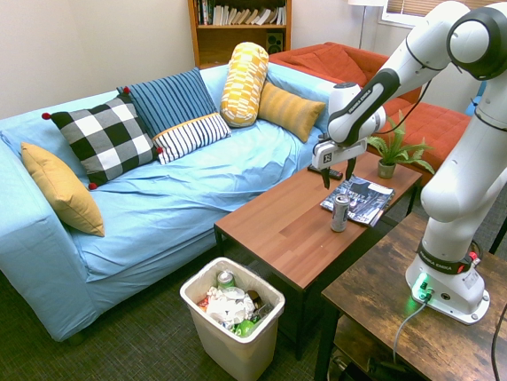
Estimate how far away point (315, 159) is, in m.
1.091
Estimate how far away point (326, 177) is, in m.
1.149
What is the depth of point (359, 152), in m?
1.158
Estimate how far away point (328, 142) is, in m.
1.084
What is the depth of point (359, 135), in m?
0.923
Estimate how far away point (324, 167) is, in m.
1.108
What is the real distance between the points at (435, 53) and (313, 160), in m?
0.477
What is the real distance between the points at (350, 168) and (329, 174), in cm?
8.9
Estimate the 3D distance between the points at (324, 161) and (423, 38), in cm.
46.3
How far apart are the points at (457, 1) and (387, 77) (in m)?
0.189
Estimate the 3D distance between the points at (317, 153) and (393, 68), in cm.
35.9
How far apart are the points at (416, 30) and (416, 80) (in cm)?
10.2
